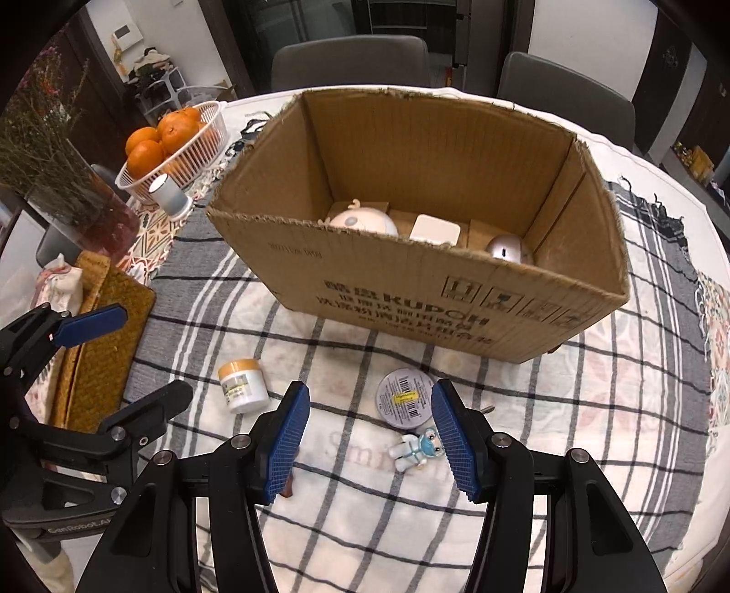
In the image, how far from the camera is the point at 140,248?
346mm

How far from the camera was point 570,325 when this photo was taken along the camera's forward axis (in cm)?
12.4

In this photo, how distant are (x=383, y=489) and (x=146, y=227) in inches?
20.80

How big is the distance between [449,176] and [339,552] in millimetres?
354

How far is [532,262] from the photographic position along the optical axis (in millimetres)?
225

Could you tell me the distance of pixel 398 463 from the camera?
201mm

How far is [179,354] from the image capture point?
26.7 centimetres

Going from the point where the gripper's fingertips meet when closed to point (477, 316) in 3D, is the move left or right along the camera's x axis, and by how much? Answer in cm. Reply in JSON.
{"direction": "right", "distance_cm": 6.0}

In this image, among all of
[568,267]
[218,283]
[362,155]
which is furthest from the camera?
[218,283]

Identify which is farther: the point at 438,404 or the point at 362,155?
the point at 362,155

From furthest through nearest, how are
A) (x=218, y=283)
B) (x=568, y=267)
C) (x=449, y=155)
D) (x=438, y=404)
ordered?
1. (x=218, y=283)
2. (x=449, y=155)
3. (x=568, y=267)
4. (x=438, y=404)

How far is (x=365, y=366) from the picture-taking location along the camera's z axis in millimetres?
244

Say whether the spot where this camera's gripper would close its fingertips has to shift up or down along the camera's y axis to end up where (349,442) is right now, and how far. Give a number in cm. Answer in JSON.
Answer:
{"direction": "down", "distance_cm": 7.2}

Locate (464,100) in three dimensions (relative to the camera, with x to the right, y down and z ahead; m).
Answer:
(0.070, -0.158, 0.155)

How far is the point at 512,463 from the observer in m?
0.060

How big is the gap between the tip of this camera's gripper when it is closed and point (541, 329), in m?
0.103

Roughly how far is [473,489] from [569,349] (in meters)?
0.239

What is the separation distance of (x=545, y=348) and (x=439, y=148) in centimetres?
17.9

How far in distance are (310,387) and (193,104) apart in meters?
1.798

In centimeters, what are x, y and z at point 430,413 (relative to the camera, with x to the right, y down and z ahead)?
(4.7, 7.8, 20.7)

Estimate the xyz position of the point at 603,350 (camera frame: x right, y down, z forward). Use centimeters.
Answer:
(24.8, 3.8, 22.0)

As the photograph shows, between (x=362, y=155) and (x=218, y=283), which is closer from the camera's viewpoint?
(x=362, y=155)

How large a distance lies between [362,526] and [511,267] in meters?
0.229

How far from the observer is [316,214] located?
0.274 m

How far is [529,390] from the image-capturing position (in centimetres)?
21.9

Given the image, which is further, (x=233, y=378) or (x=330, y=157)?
(x=330, y=157)

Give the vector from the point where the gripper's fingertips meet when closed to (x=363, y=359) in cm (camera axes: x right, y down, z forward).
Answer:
(-0.6, 0.3, 11.7)
